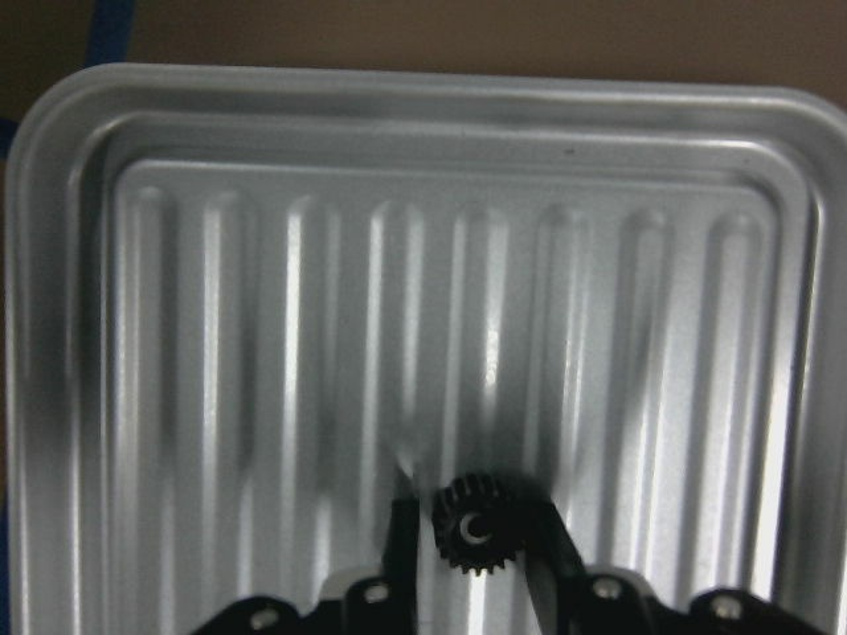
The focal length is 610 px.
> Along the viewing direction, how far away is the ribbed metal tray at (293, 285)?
Roughly 5.8 inches from the viewpoint.
